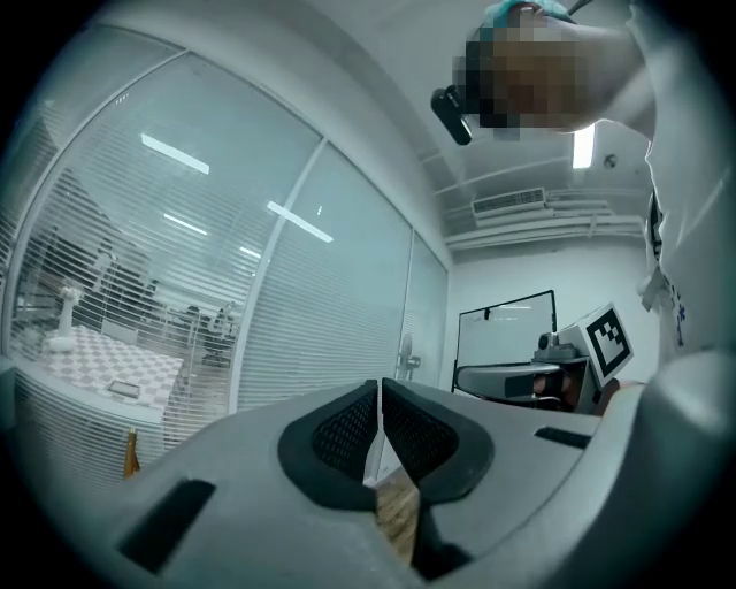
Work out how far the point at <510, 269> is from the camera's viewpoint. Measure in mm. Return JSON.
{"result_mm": 2090}

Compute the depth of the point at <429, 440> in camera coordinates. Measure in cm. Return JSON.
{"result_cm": 6.3}

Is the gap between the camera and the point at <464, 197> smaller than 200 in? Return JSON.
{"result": true}

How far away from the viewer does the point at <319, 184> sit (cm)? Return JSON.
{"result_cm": 87.0}

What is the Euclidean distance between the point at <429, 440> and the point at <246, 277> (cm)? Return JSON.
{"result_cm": 76.3}

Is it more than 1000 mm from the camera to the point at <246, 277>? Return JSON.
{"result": false}

